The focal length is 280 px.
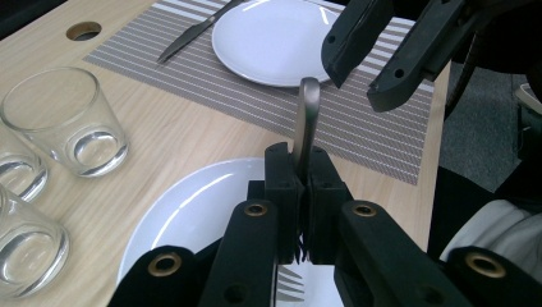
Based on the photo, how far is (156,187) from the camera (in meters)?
0.279

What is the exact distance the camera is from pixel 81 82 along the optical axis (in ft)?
0.836

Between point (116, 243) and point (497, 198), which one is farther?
point (497, 198)

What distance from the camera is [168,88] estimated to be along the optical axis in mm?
353

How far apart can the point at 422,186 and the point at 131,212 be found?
0.295 meters

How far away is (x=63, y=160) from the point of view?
25.0 centimetres

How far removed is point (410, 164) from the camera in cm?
30.4

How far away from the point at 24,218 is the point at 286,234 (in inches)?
9.28

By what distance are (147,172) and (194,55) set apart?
0.188 metres

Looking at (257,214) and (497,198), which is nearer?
(257,214)

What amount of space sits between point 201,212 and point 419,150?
0.249 meters

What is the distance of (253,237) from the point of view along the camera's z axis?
0.203 ft

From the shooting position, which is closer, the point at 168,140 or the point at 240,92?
the point at 168,140

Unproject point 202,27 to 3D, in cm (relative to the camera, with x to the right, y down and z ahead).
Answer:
(-10.1, -19.1, 42.0)

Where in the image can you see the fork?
[307,111]

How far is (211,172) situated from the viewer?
0.266 meters

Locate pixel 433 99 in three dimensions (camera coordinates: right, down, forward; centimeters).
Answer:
(21.6, -7.0, 36.0)

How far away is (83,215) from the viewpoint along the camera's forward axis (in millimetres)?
260
